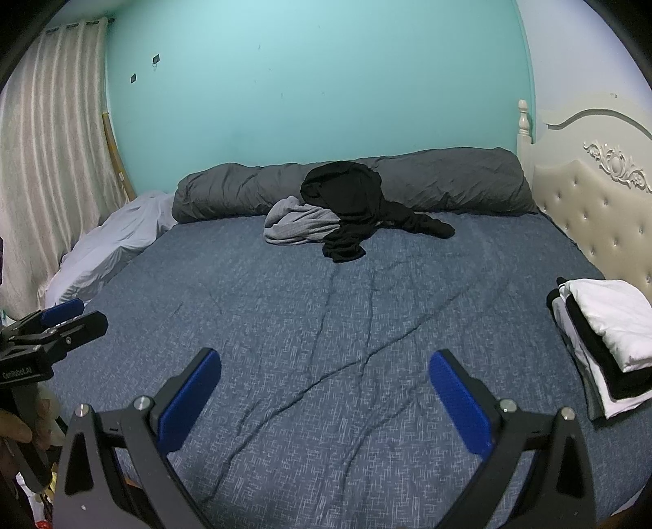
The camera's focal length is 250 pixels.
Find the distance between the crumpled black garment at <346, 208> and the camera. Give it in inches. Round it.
36 in
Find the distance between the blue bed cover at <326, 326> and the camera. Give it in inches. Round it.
22 in
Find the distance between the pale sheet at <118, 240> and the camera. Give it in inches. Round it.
37 in
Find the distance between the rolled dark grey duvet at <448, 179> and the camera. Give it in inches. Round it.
35 in
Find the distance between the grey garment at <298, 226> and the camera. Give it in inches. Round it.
34 in
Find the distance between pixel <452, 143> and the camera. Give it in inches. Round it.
41 in
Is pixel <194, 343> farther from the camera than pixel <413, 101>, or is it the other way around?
Pixel <413, 101>
